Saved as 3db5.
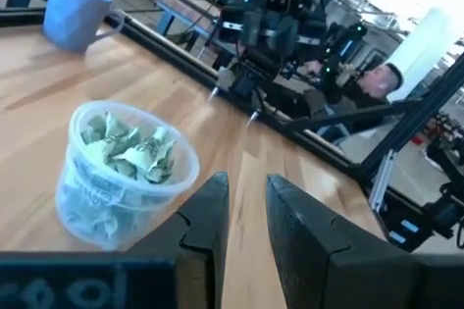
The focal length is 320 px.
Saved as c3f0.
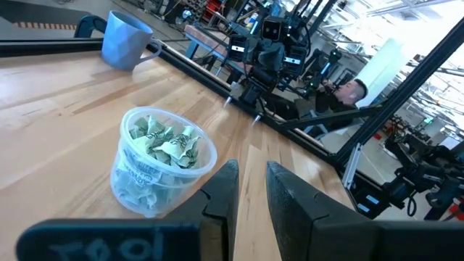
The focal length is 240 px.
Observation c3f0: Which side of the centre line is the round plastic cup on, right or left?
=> left
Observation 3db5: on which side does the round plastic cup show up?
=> left
